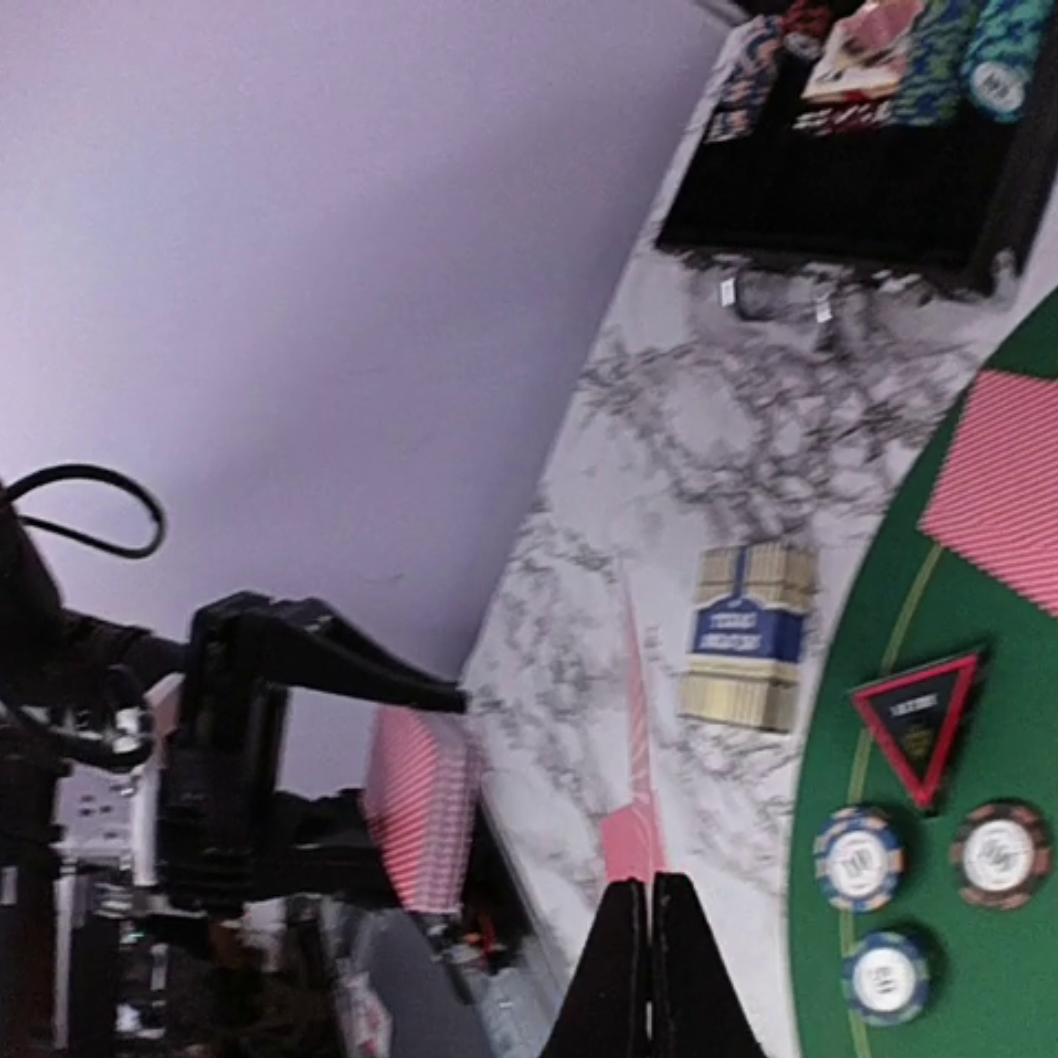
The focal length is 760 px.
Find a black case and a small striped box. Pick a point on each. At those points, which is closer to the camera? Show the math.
Black case: at (930, 204), depth ~ 32.5 cm
Small striped box: at (754, 586), depth ~ 36.7 cm
Compare the depths: 32.5 < 36.7
Answer: black case
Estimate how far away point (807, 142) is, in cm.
42.3
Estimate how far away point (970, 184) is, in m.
0.309
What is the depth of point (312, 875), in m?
0.244
